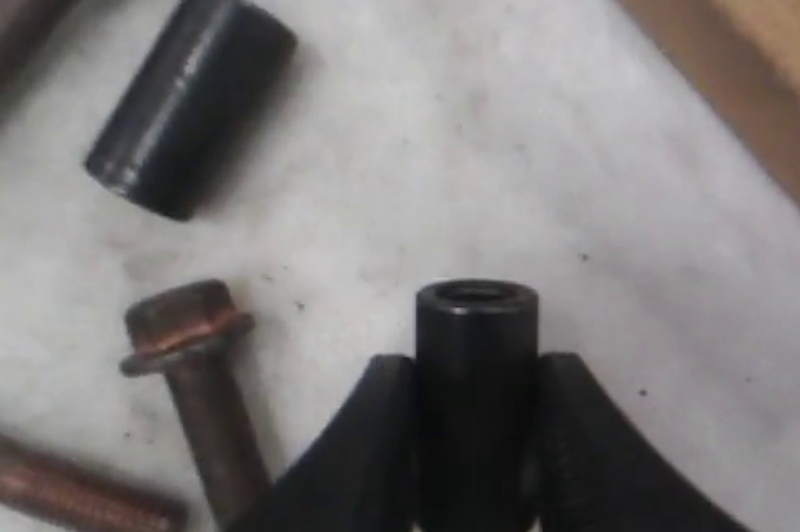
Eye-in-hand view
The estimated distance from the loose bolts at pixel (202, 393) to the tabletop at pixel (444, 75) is 6.2 cm.
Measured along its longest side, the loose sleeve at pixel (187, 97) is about 3.3 cm.
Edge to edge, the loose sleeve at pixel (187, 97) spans 1.6 cm.
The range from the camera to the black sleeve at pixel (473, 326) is 10.4 cm.
